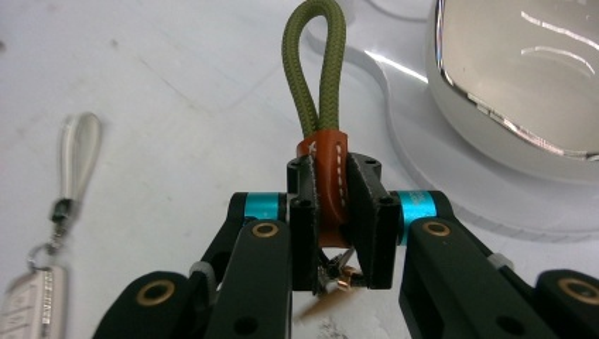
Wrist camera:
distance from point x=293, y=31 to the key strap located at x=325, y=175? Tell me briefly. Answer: Around 6.3 cm.
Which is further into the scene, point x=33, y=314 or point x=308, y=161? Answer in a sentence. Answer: It would be point x=33, y=314.
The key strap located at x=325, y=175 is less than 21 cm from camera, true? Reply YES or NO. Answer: YES
